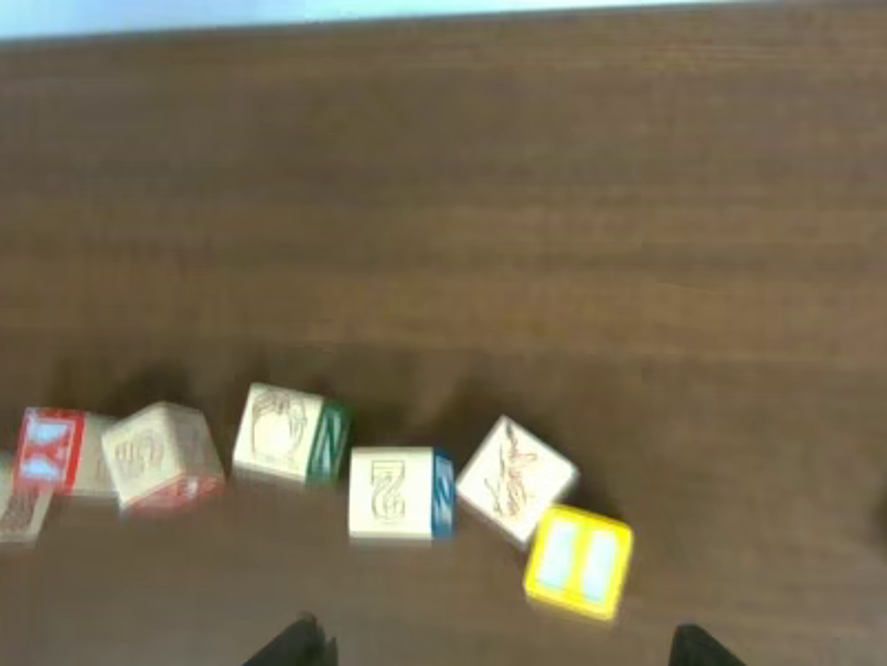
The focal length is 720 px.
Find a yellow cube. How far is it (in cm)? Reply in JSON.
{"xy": [580, 554], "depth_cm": 23.2}
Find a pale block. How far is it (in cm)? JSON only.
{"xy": [516, 479], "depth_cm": 24.1}
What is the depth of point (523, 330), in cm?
28.2
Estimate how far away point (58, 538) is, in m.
0.308
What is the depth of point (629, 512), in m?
0.262
